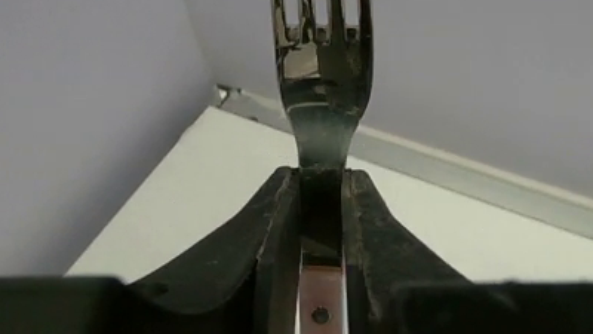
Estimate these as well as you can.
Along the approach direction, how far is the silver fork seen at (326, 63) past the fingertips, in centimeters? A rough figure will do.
2cm

